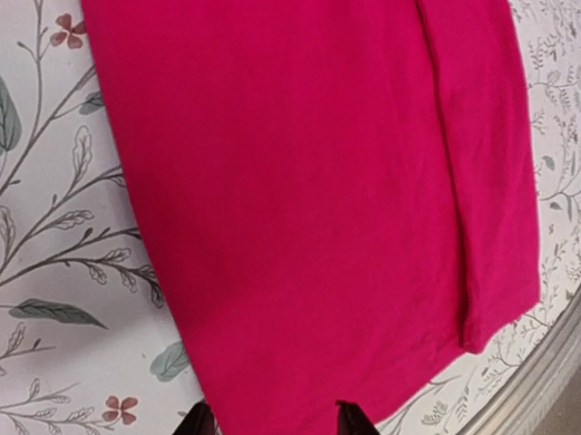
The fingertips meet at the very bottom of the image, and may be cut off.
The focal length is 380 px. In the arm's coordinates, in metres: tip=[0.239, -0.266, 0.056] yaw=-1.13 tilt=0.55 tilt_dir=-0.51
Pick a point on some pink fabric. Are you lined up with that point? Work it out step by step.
Pink fabric: pixel (320, 125)
Where the gripper would land: (215, 345)
Error right in the picture: about 0.045 m
Error up in the picture: about 0.084 m
Picture right, in the arm's axes = (cos(yaw), sin(yaw)) = (cos(-1.13), sin(-1.13)) = (0.427, -0.904)
Picture up, in the arm's axes = (-sin(yaw), cos(yaw)) = (0.904, 0.427)
Move = error right * picture right + error up * picture up = 0.045 * (0.427, -0.904) + 0.084 * (0.904, 0.427) = (0.095, -0.005) m
Target = tip + move = (0.239, -0.266) + (0.095, -0.005) = (0.334, -0.271) m
Length of the move = sqrt(0.095^2 + (-0.005)^2) = 0.095 m
Lined up (within 0.02 m)? 0.095 >= 0.02, so no
